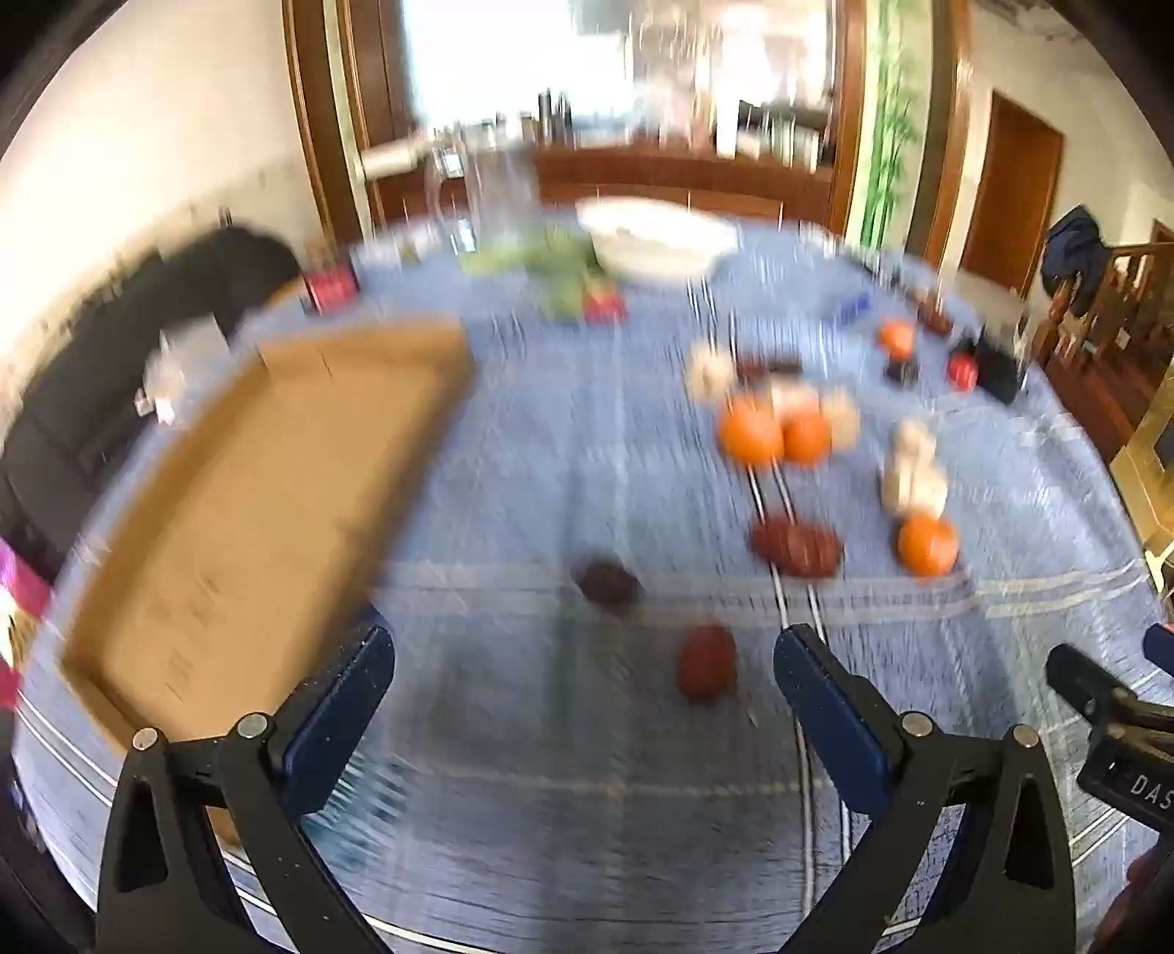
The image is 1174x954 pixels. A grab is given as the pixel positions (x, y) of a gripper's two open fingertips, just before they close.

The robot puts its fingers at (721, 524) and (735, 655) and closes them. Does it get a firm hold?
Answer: No

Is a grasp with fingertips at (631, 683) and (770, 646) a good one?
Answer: Yes

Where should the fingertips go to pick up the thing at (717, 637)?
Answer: [[649, 656], [758, 670]]

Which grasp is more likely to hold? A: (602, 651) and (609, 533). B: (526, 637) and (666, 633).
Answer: A

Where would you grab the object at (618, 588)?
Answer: [[607, 550], [607, 629]]

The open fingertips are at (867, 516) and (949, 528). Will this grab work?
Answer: Yes

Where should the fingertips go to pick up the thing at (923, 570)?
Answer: [[867, 533], [961, 552]]

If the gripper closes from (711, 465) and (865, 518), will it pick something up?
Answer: No

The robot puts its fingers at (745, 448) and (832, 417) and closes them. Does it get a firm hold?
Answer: No

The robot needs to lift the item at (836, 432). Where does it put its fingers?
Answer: [[753, 390], [824, 483]]

